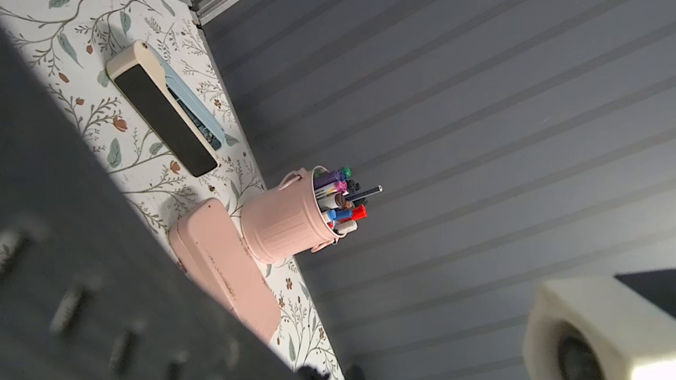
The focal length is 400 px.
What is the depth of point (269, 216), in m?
0.504
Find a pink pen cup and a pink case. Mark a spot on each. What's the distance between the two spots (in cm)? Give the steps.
Pink pen cup: at (286, 229), depth ≈ 49.6 cm
Pink case: at (207, 243), depth ≈ 41.6 cm
Difference in the image plane ≈ 7.5 cm
Depth difference = 49.6 − 41.6 = 8.0 cm
Straight-line distance = √(difference in the image plane² + depth difference²) = √(7.5² + 8.0²) = 11.0 cm
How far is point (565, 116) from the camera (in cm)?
52.8
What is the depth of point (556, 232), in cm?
55.0
